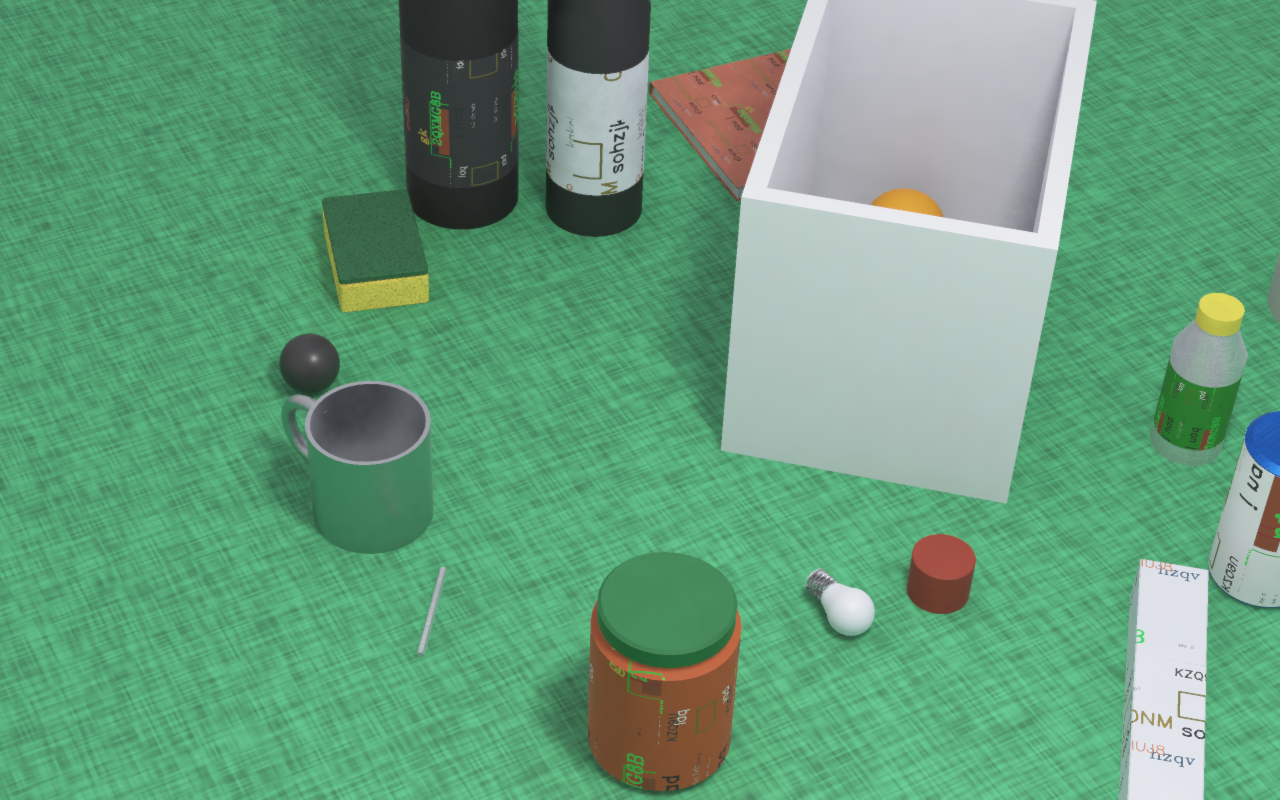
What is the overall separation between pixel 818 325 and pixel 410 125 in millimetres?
402

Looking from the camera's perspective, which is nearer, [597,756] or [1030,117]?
[597,756]

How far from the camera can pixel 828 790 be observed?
1351 mm

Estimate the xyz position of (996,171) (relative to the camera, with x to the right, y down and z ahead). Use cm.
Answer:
(27.1, -17.4, 171.1)

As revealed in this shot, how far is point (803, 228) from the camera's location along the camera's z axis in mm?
1429

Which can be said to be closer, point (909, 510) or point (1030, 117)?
point (909, 510)

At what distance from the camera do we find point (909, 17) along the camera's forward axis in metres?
1.64

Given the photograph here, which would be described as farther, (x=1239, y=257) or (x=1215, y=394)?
(x=1239, y=257)

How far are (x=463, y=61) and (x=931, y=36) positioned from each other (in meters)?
0.34

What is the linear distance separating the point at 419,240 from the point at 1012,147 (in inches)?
17.74

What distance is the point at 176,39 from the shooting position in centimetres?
193.1

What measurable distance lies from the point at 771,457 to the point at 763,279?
0.16m

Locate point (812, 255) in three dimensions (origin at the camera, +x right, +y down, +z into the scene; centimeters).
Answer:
(11.0, -9.2, 144.1)

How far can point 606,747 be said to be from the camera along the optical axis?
4.379 feet

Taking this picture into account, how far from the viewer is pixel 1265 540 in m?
1.43

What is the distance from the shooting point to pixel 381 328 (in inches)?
65.18

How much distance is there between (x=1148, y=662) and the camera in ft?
4.54

